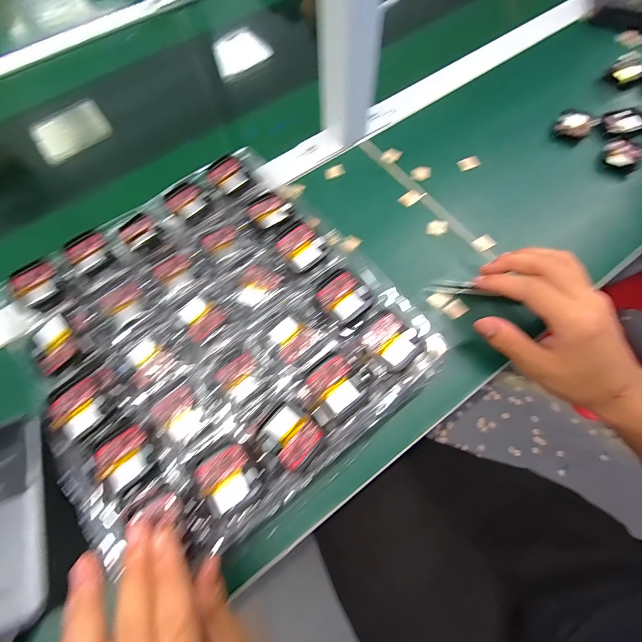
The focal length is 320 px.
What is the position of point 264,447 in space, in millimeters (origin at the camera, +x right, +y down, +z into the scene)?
(-38, 86, 217)

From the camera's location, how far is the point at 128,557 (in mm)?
181

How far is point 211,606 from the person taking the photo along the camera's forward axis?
0.639 ft

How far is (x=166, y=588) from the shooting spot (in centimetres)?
17.5

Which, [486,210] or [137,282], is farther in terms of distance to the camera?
[486,210]

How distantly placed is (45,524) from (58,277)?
0.609 feet

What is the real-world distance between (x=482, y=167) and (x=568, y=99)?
5.74 inches

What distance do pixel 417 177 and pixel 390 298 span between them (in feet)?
0.658

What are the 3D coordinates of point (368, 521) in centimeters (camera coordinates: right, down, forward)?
(4.8, 20.5, 32.7)

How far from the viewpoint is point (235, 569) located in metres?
0.243

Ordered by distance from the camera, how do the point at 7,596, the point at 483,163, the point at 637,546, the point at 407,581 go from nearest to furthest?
1. the point at 7,596
2. the point at 407,581
3. the point at 637,546
4. the point at 483,163

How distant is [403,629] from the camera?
0.978ft

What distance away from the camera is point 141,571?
0.177 m

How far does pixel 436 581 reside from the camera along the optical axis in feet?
0.990

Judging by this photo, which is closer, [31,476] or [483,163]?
[31,476]

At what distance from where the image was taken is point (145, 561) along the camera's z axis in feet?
0.586

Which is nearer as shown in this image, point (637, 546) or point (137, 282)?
point (137, 282)

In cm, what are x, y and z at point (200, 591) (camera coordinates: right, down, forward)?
(-7.3, 16.3, 19.3)

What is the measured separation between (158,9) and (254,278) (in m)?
0.592

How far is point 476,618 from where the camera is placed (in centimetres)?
28.5

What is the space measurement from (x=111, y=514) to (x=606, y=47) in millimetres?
767

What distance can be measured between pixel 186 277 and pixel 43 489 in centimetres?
18.1

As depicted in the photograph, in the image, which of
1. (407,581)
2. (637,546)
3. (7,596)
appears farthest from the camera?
(637,546)
